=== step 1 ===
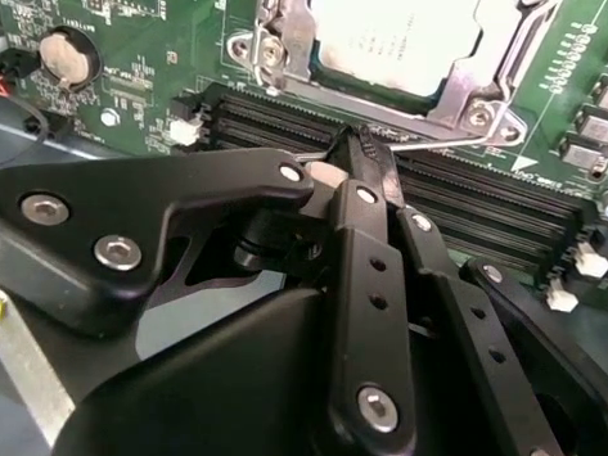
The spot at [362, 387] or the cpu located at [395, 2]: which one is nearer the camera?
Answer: spot at [362, 387]
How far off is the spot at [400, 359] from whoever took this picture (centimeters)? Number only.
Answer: 7.6
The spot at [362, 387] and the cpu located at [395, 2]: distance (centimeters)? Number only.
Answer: 11.3
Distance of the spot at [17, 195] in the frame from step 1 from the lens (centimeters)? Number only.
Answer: 7.5
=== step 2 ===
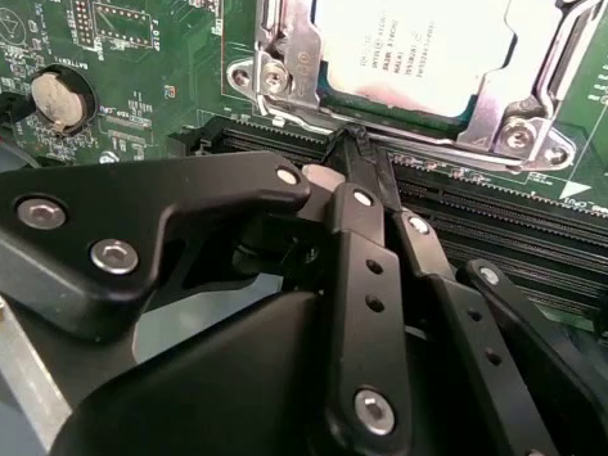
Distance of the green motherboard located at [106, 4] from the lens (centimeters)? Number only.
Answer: 15.5
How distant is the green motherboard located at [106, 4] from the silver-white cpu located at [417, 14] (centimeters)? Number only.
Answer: 9.7
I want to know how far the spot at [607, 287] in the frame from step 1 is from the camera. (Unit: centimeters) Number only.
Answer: 19.5
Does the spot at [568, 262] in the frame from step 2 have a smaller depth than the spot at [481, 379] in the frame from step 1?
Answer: No
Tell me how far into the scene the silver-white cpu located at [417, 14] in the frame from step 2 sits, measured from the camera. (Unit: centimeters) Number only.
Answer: 12.1
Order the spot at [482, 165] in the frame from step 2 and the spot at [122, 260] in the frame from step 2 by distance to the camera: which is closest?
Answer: spot at [122, 260] in the frame from step 2
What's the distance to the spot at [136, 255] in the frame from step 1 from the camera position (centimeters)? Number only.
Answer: 7.6
